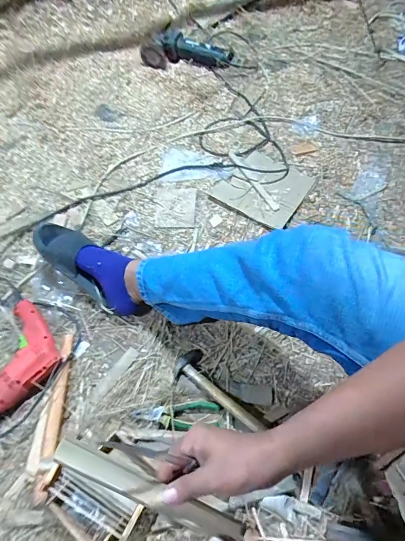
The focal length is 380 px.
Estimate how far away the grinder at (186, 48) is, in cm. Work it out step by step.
Opposite edges: (140, 53), (233, 52)
Physical size ≈ 30.4 cm
Apparent size = √((233 - 140)² + (53 - 52)²) = 93 px
Depth = focal length · physical size / apparent size = 380 · 30.4 / 93 = 124.2 cm
